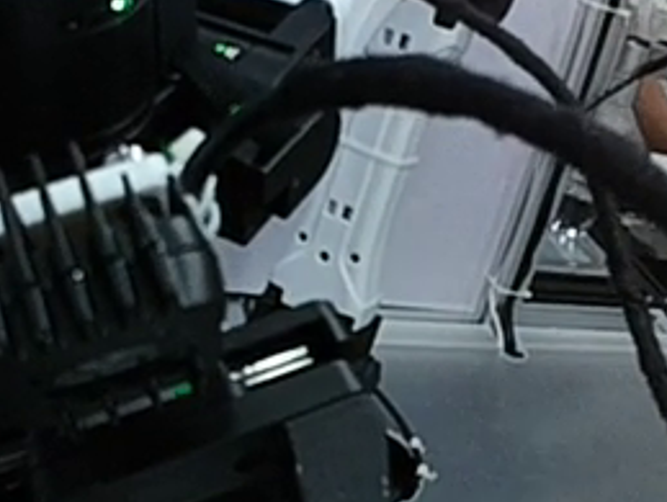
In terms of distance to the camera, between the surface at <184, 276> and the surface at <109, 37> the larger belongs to the surface at <109, 37>.
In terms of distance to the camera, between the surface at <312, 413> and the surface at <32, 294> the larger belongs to the surface at <312, 413>.
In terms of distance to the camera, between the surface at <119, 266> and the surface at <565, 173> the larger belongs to the surface at <565, 173>.
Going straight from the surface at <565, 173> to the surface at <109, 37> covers 64.2 centimetres.
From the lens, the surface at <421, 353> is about 78.6 centimetres away.
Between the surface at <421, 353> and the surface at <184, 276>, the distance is 69.3 centimetres.
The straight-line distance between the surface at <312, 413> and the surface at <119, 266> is 7.0 centimetres.
